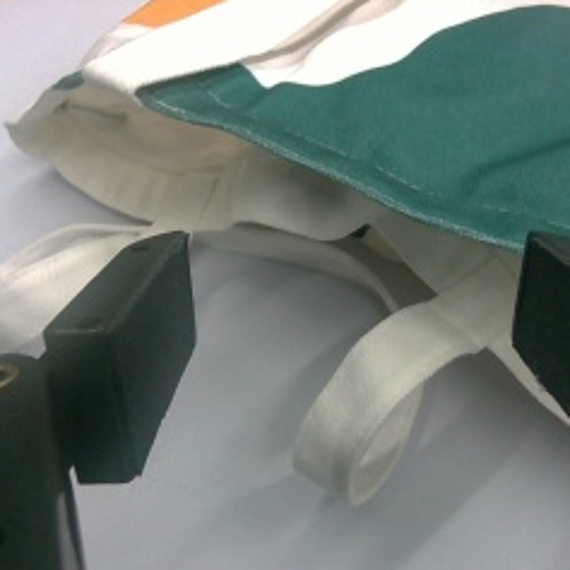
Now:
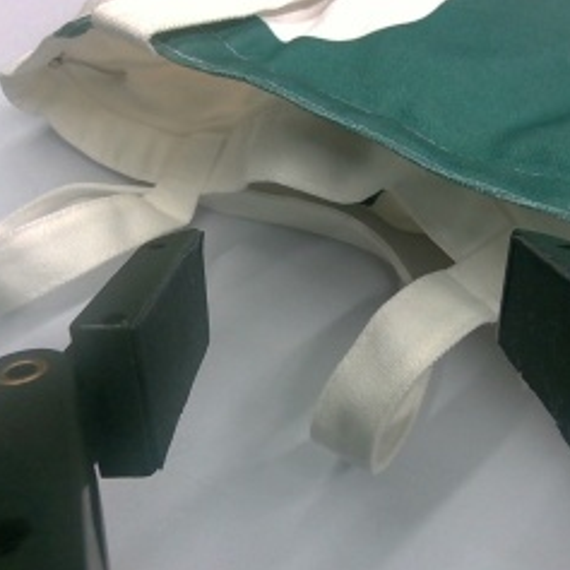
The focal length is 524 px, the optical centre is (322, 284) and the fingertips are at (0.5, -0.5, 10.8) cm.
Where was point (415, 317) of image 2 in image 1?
[392, 350]
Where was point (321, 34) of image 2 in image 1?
[301, 80]
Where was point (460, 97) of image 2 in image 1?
[432, 137]
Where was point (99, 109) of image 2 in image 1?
[101, 151]
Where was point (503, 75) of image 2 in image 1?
[475, 114]
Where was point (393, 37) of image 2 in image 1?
[369, 80]
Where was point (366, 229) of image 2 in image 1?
[354, 262]
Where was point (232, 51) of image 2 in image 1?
[215, 99]
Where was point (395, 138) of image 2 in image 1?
[364, 180]
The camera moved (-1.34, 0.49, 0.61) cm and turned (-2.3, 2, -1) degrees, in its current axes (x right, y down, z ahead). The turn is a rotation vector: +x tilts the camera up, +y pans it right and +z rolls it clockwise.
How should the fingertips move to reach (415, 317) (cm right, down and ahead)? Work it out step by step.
In image 1: (392, 350)
Lens distortion: small
With the camera's turn undone = (392, 350) rotated by (2.3, -2, 1) degrees = (372, 330)
Parallax in x = 372 − 415 = -43 px
Pixels from centre = 372 − 322 = 50 px
Depth = (focal length × move right − pixels from centre × move ahead) ÷ parallax = (524 × (-1.34) − 50 × 0.61) ÷ (-43) = (-702.16 − 30.5) ÷ (-43) = -732.66 ÷ (-43) = 17.0 cm
Right of the camera = (x − centre x) × depth ÷ focal length = (415 − 322) × 17.0 ÷ 524 = 3.0 cm
Down from the camera = (y − centre y) × depth ÷ focal length = (317 − 284) × 17.0 ÷ 524 = 1.1 cm
From the fingertips = (right, down, depth) − fingertips = (3.0, 1.1, 17.0) − (0.5, -0.5, 10.8) = (2.5, 1.6, 6.2) cm
Is that point where the fingertips would close? no
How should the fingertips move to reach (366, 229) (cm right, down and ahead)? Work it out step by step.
In image 1: (354, 262)
Lens distortion: small
With the camera's turn undone = (354, 262) rotated by (2.3, -2, 1) degrees = (336, 241)
Parallax in x = 336 − 366 = -30 px
Pixels from centre = 336 − 322 = 14 px
Depth = (focal length × move right − pixels from centre × move ahead) ÷ parallax = (524 × (-1.34) − 14 × 0.61) ÷ (-30) = (-702.16 − 8.54) ÷ (-30) = -710.7 ÷ (-30) = 23.7 cm
Right of the camera = (x − centre x) × depth ÷ focal length = (366 − 322) × 23.7 ÷ 524 = 2.0 cm
Down from the camera = (y − centre y) × depth ÷ focal length = (229 − 284) × 23.7 ÷ 524 = -2.5 cm
From the fingertips = (right, down, depth) − fingertips = (2.0, -2.5, 23.7) − (0.5, -0.5, 10.8) = (1.5, -2.0, 12.9) cm
Is that point where the fingertips would close? no
